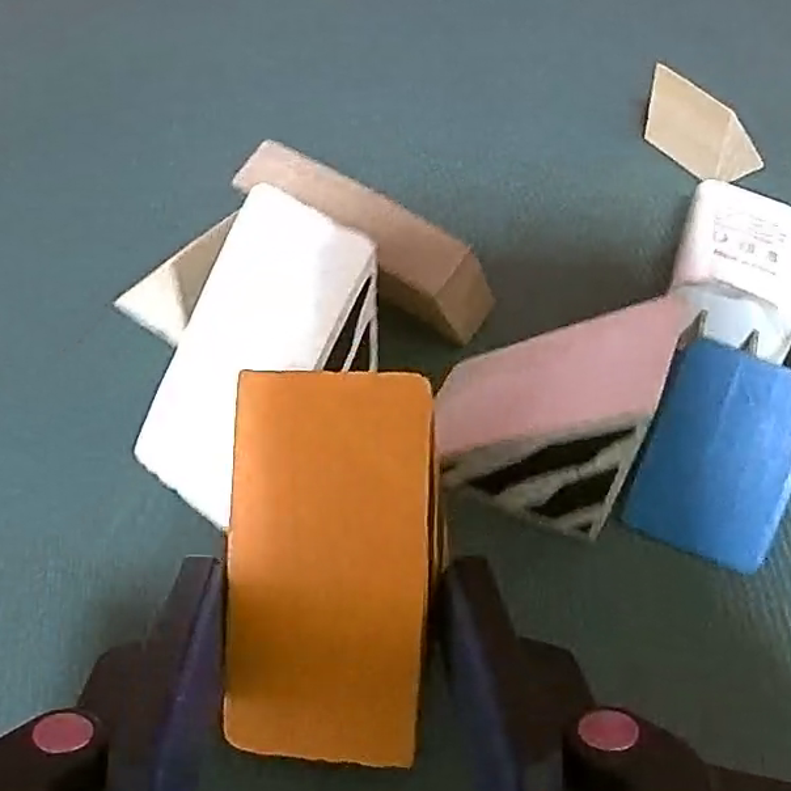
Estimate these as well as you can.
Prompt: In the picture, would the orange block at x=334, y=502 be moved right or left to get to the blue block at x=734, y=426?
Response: right

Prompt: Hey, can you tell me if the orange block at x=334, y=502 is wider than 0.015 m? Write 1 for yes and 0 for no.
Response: 1

